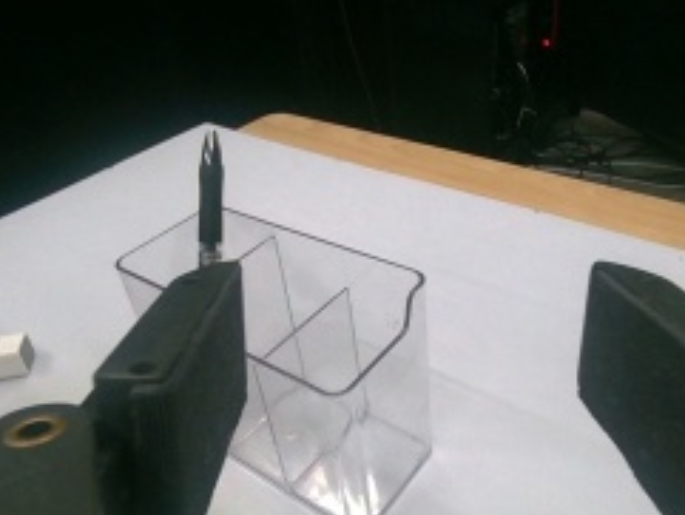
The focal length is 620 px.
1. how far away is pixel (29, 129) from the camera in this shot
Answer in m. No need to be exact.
0.99 m
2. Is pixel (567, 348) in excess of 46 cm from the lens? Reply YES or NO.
NO
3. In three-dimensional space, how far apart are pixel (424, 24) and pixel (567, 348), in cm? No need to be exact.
135 cm
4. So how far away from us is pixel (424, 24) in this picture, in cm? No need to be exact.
153 cm
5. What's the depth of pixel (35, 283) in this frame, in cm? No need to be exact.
46 cm
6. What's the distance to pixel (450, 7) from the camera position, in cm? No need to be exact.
150 cm
